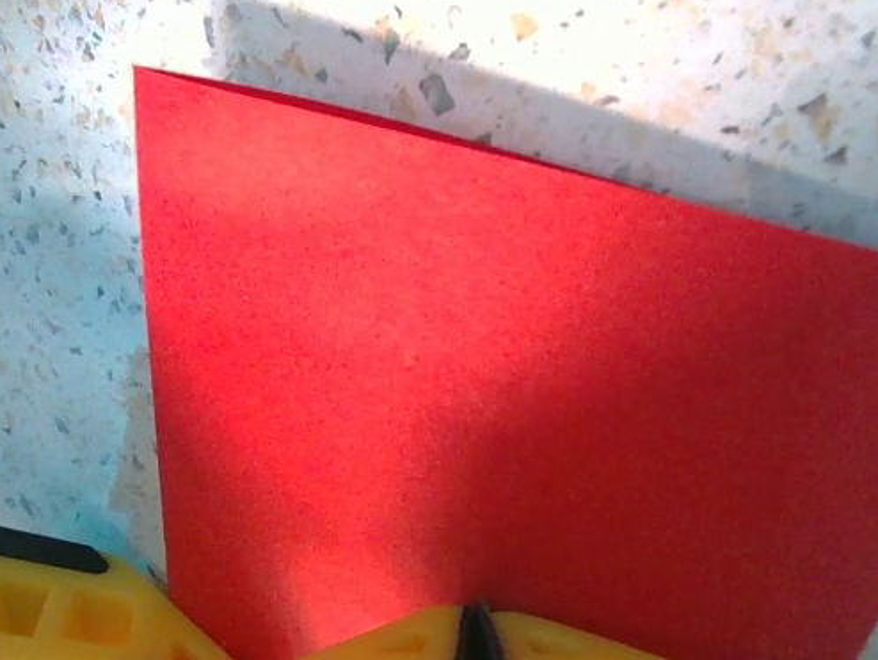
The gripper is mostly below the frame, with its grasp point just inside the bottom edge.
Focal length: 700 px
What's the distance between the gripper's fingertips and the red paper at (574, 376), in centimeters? 4.1 cm
